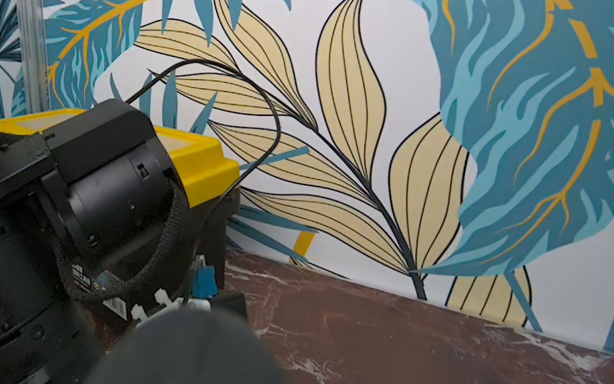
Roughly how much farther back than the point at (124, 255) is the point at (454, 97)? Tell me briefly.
14.2 inches farther.

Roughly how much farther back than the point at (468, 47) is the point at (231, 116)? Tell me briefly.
3.9 inches farther.

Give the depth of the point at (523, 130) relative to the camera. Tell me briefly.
Close to 22.1 inches.

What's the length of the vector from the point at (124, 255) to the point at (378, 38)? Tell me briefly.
17.6 inches

